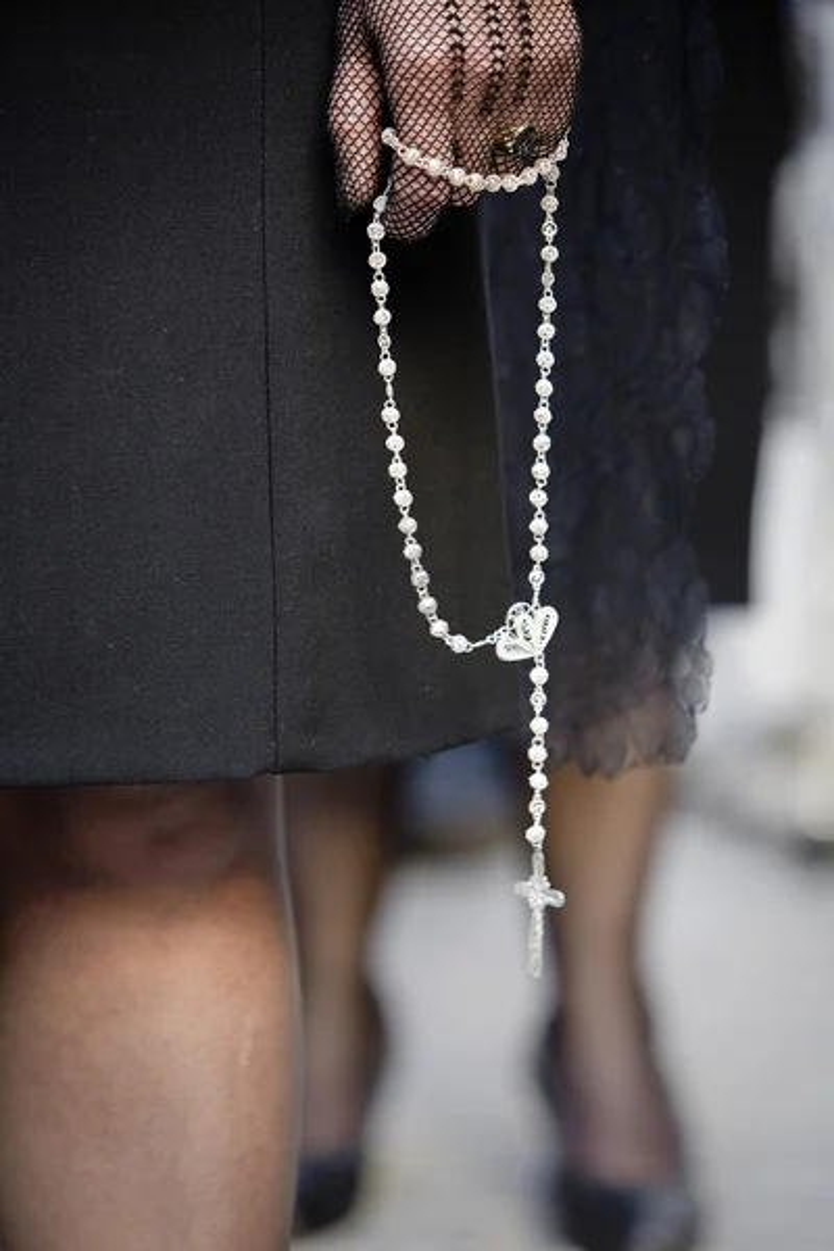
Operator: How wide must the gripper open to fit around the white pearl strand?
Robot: From the image, the width of the white pearl strand is estimated at 0.05 m.
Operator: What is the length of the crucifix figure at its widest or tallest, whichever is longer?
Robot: A ruler laid along the crucifix figure would read about 0.05 m.
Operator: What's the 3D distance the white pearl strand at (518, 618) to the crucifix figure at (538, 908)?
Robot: distance from the white pearl strand at (518, 618) to the crucifix figure at (538, 908) is roughly 0.11 m
